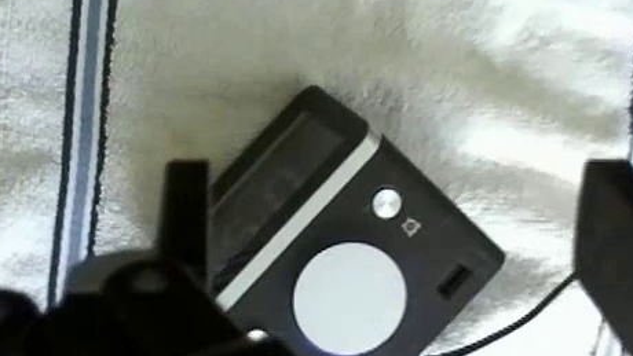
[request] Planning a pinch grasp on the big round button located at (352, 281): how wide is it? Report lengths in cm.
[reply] Around 4 centimetres, I'd say.
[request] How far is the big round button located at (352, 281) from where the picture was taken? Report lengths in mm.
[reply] Maybe 350 millimetres.
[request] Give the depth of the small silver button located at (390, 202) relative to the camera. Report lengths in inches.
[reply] The small silver button located at (390, 202) sits about 14 inches away.
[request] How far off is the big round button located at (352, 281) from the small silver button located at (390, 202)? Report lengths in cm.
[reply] Straight line: 3 centimetres.
